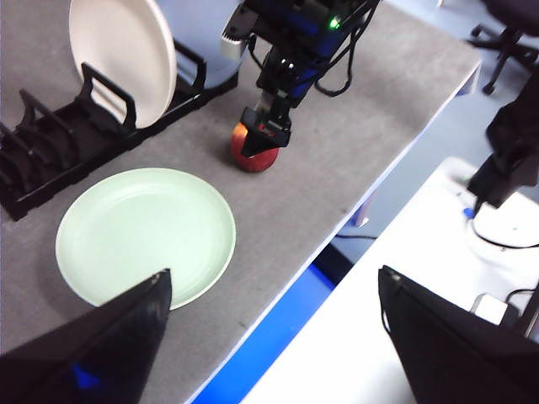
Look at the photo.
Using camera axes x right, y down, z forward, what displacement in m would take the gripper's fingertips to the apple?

-0.020, -0.084, 0.406

